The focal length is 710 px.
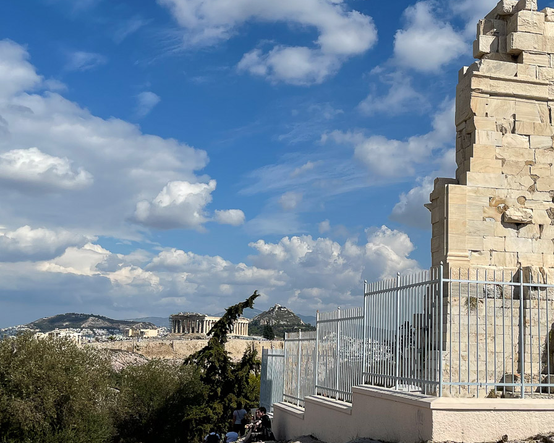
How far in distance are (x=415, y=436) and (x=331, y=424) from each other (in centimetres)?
292

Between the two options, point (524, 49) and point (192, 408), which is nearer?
point (524, 49)

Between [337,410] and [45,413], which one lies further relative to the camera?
[45,413]

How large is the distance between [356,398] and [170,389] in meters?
16.8

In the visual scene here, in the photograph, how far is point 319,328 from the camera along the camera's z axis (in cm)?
1274

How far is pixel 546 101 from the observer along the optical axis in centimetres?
1215

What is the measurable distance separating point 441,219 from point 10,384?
12505 millimetres

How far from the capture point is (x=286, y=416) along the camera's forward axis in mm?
14106

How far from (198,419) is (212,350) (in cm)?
209

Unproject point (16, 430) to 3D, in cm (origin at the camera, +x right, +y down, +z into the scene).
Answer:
(-640, 516, 1825)

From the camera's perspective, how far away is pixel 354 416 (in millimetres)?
10377

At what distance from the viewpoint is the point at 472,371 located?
1076 centimetres

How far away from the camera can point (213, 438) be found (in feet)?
57.6

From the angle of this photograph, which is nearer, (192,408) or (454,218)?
(454,218)

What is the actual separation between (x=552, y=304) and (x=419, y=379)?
347cm

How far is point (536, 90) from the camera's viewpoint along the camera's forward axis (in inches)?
477

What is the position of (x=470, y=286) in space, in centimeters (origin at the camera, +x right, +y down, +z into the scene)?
(302, 102, 1080)

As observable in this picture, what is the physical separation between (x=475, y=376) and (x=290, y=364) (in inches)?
223

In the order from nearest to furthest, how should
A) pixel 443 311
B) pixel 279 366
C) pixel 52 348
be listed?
pixel 443 311 < pixel 279 366 < pixel 52 348

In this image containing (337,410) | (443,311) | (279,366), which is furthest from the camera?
(279,366)

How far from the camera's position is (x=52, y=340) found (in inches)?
817

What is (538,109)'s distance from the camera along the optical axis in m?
12.1

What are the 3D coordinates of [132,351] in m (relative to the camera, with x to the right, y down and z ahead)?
(-10.19, 9.29, 51.71)
